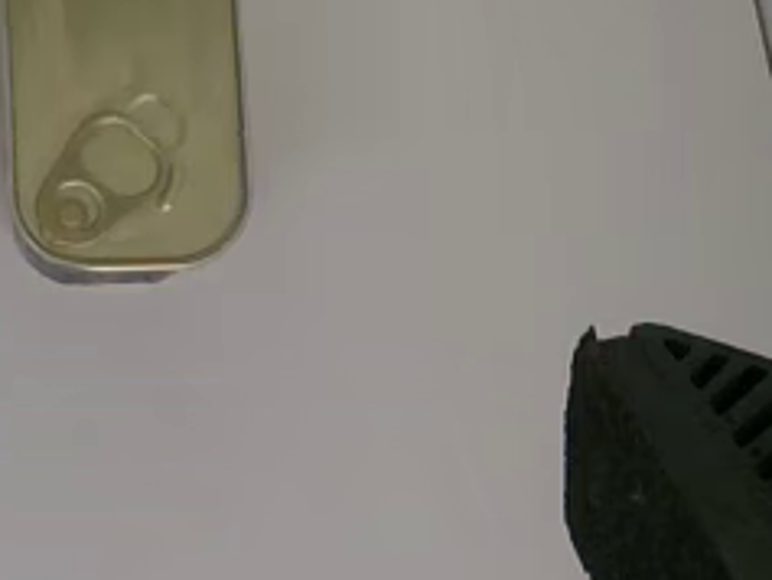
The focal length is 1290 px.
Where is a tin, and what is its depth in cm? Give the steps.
Location: (128, 43)
Opposite edges: (6, 71), (237, 63)
Span in the image = sqrt((237 - 6)^2 + (71 - 63)^2) = 231 px
Physical span: about 5.4 cm
Depth = focal length * physical span / span in the image = 1290 * 5.4 / 231 = 30.2 cm
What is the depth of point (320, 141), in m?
0.358
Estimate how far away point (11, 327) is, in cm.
33.3
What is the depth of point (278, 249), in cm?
35.1
